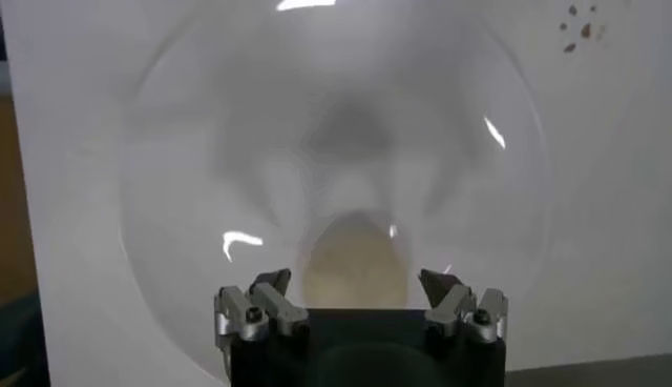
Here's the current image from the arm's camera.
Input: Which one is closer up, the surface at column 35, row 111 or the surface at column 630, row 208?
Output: the surface at column 35, row 111
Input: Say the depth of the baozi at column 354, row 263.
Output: approx. 27.9 centimetres
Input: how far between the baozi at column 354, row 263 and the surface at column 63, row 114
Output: approx. 24.7 centimetres
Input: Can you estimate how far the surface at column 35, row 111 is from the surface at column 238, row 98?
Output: approx. 15.1 centimetres
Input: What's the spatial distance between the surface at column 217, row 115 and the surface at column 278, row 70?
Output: approx. 5.5 centimetres
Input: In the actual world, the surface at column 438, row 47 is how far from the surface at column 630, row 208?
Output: approx. 21.9 centimetres
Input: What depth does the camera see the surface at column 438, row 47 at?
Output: approx. 25.5 centimetres
